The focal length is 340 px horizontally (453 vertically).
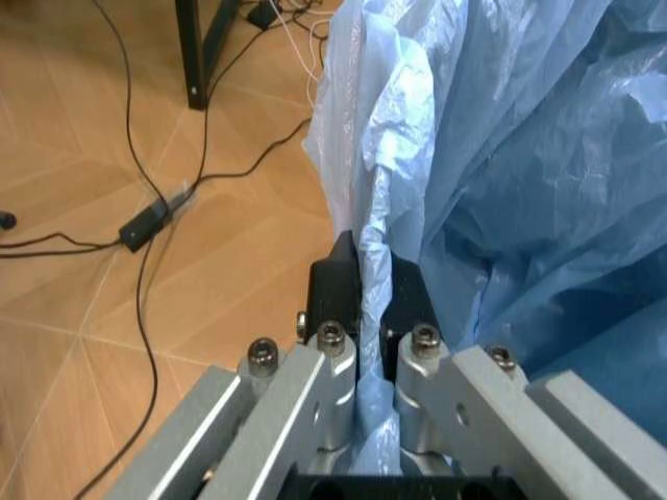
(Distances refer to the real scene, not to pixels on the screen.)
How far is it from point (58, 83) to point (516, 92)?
1.424 meters

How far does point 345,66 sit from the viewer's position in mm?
130

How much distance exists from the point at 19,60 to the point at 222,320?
1.028m

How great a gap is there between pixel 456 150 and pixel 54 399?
87.7 cm

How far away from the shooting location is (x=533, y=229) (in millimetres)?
185

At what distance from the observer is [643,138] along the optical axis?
0.504 ft

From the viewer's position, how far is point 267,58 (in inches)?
53.48

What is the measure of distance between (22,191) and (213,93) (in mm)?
596

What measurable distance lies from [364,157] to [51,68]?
147.6 centimetres

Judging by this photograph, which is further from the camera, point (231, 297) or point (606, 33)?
point (231, 297)

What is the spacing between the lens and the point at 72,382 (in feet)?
2.358

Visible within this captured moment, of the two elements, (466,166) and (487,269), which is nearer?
(466,166)

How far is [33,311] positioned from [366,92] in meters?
0.971

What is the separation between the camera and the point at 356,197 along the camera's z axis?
11.5 centimetres

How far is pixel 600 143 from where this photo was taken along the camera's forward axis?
0.526 feet

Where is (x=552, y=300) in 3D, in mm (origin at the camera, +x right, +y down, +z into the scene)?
(124, 20, 189)

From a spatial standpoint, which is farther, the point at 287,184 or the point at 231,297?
the point at 287,184

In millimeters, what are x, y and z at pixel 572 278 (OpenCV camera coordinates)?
(128, 10, 179)

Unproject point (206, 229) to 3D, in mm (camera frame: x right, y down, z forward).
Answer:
(-354, -49, 949)

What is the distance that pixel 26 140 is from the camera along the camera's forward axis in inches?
38.67

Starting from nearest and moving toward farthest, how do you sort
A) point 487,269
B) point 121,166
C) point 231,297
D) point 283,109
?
point 487,269 → point 231,297 → point 121,166 → point 283,109

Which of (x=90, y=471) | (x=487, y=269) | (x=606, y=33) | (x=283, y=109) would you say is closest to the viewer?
(x=606, y=33)

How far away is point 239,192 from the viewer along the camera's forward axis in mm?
1027
